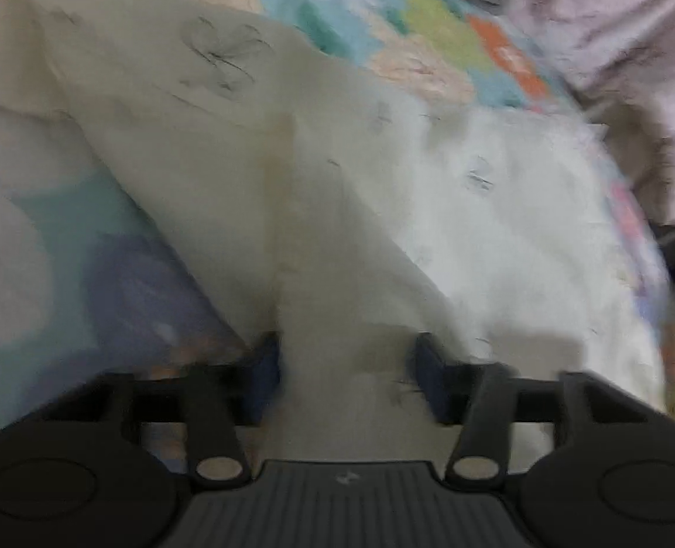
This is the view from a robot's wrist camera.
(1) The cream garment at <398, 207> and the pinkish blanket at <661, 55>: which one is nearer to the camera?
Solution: the cream garment
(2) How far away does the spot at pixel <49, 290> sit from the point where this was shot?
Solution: about 127 mm
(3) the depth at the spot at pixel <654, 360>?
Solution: about 482 mm
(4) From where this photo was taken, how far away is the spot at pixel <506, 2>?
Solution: about 582 mm
